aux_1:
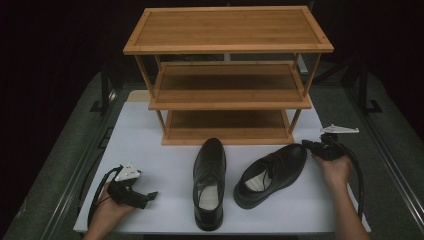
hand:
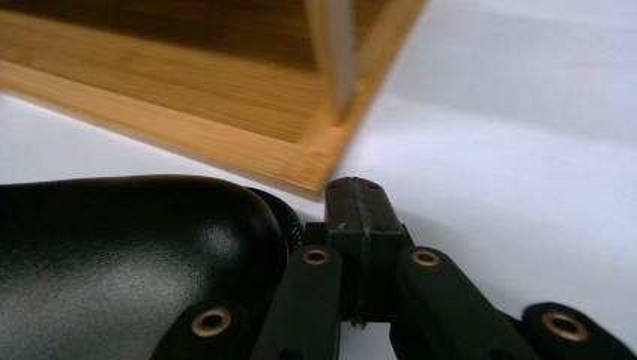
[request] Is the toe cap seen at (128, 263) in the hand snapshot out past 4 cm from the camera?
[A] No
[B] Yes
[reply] [B] Yes
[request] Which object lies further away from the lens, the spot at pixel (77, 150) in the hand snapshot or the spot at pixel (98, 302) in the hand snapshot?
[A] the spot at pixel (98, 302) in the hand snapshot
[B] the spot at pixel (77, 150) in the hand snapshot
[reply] [B] the spot at pixel (77, 150) in the hand snapshot
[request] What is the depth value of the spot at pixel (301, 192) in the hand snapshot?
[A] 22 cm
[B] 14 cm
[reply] [B] 14 cm
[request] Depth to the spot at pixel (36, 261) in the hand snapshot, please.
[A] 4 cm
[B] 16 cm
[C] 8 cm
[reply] [C] 8 cm
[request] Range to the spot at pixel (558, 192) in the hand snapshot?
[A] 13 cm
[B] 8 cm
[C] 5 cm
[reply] [A] 13 cm
